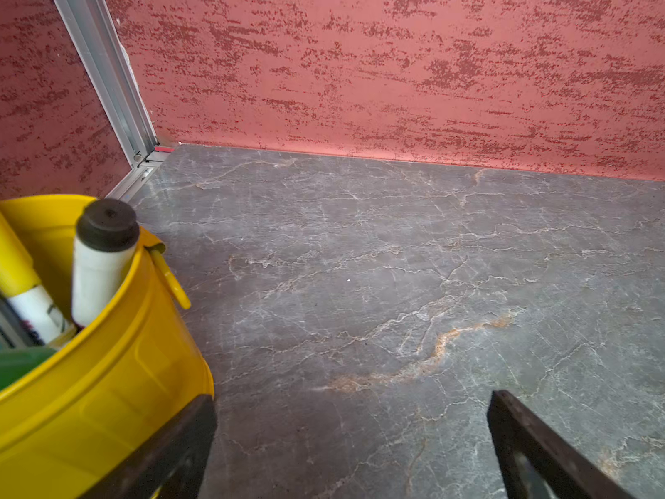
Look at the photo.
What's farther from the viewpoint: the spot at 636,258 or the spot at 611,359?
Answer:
spot at 636,258
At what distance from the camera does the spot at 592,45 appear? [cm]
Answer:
32.0
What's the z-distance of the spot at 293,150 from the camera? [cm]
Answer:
43.1
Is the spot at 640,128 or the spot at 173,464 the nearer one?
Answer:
spot at 173,464
